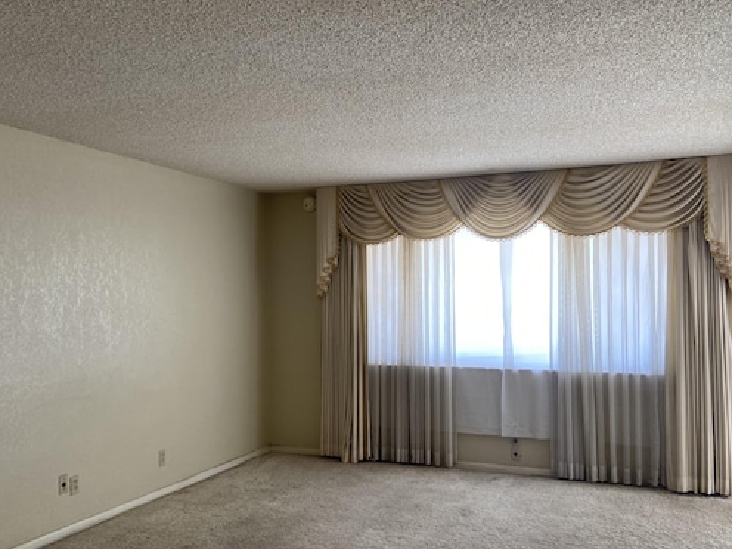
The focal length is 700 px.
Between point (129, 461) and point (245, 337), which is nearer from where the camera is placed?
point (129, 461)

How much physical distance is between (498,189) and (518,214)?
272 millimetres

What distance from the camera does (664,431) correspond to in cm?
528

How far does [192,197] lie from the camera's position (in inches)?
219

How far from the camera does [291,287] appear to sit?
6619mm

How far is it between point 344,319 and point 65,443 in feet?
8.84

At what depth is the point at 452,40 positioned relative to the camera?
108 inches

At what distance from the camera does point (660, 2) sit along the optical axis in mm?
2431

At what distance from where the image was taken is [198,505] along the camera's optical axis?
4826 millimetres

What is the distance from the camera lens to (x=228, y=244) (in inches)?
238

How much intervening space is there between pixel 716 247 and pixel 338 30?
12.0 feet

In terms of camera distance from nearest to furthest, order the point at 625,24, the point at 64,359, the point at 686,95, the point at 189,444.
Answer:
1. the point at 625,24
2. the point at 686,95
3. the point at 64,359
4. the point at 189,444

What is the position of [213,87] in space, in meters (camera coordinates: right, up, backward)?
(-0.72, 0.87, -3.29)

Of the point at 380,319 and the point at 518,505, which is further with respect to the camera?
the point at 380,319

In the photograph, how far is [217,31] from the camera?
8.57ft

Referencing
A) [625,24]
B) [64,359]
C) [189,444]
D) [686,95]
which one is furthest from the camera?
[189,444]

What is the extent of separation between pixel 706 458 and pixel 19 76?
195 inches

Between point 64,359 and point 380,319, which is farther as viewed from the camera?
point 380,319

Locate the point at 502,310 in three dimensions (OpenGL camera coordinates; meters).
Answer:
(1.12, -0.30, -5.82)

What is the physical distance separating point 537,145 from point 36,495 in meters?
3.80

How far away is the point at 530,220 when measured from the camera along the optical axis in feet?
18.4

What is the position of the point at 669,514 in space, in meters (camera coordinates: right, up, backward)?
(2.00, -1.58, -4.65)

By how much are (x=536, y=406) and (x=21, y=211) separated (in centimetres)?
404
